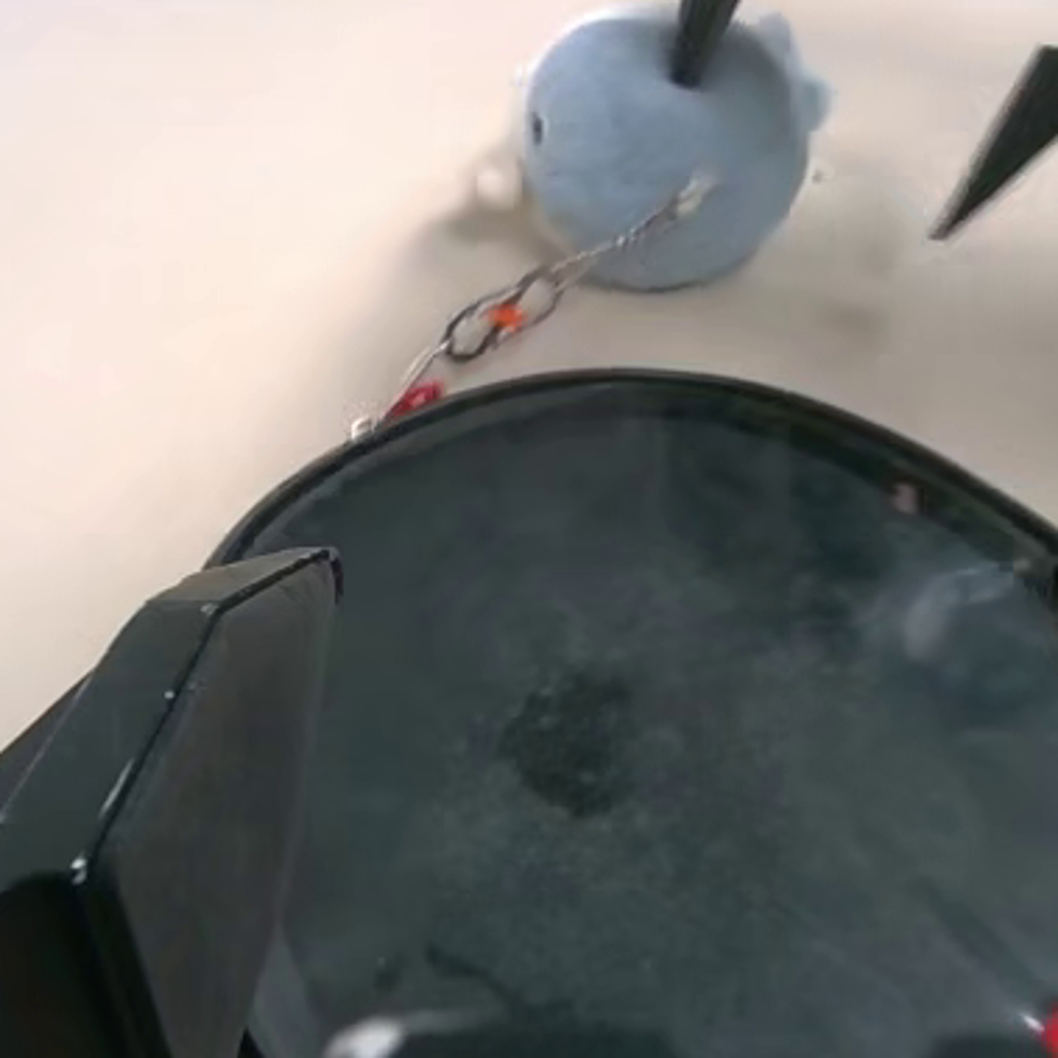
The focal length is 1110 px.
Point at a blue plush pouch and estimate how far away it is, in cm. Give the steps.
Location: (665, 138)
Edge pixels: (521, 141), (808, 162)
Size in pixels = sqrt((808 - 521)**2 + (162 - 141)**2) = 288 px
Actual size ~ 7.7 cm
Depth = focal length * actual size / size in pixels = 1110 * 7.7 / 288 = 29.7 cm
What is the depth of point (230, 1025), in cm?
7.4
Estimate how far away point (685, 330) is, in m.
0.292
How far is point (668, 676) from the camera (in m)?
0.207
